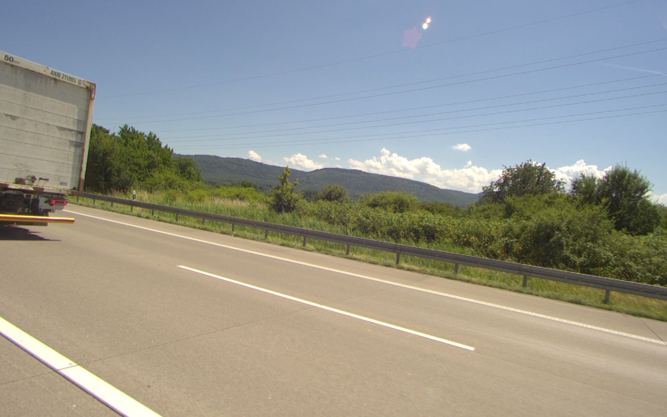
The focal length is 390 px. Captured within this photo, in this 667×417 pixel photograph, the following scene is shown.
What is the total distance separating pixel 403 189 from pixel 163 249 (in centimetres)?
2564

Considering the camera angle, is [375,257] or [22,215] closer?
[22,215]

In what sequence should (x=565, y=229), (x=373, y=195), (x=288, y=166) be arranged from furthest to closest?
1. (x=373, y=195)
2. (x=288, y=166)
3. (x=565, y=229)

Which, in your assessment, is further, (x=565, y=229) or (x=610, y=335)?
(x=565, y=229)

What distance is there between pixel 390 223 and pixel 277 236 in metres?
7.93

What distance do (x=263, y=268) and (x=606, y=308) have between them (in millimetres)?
8757

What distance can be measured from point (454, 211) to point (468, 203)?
361cm

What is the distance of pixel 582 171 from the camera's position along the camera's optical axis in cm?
3078

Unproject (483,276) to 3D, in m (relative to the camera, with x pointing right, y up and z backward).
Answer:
(5.52, -2.40, -14.42)

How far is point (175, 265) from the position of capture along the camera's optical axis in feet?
26.8

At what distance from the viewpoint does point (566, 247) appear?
58.1 feet

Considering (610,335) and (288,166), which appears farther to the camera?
(288,166)

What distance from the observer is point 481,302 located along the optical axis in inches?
342

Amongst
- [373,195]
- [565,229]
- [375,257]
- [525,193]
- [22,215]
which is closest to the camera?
[22,215]

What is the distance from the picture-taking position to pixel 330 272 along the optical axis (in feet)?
33.0

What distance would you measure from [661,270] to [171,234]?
64.1 ft

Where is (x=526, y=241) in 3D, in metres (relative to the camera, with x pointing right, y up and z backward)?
(9.14, -1.52, -18.60)

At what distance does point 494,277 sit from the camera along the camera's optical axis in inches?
563

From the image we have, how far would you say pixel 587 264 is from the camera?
17.3m

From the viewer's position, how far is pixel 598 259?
56.5 ft

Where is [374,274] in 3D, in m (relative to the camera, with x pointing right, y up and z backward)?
(1.16, -1.78, -10.99)

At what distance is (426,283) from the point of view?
414 inches

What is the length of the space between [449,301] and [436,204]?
47.7 m
